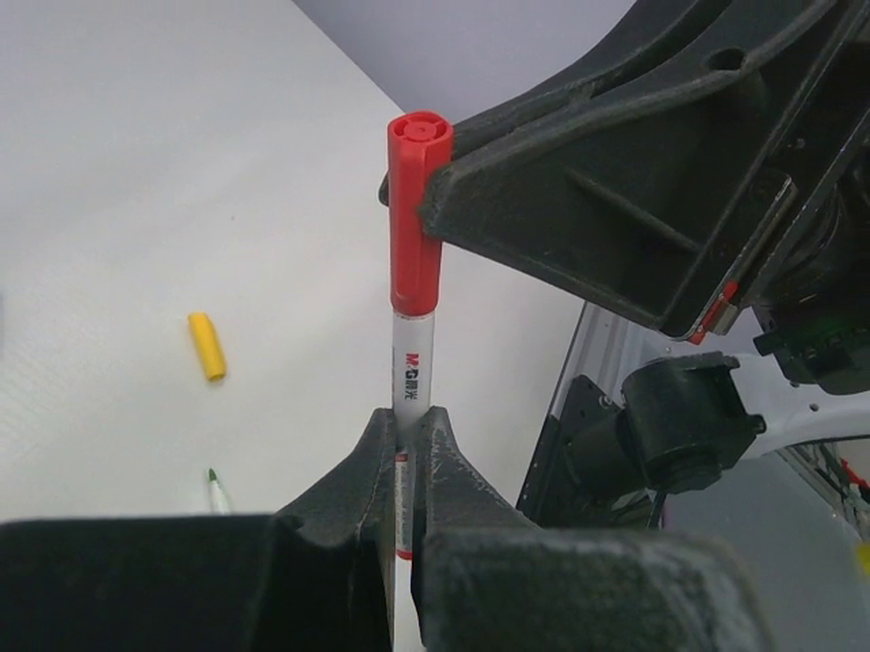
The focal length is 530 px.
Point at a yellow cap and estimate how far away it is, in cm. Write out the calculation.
Location: (204, 333)
Edges: (196, 312), (219, 379)
Size in the image = sqrt((219 - 196)**2 + (379 - 312)**2) = 71 px
True size ~ 4.3 cm
Distance from the camera = focal length * true size / size in the image = 530 * 4.3 / 71 = 32.1 cm
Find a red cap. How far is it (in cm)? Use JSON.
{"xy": [418, 136], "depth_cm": 10.0}
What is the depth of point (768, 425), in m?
0.344
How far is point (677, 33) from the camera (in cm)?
13.2
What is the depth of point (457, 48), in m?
0.588
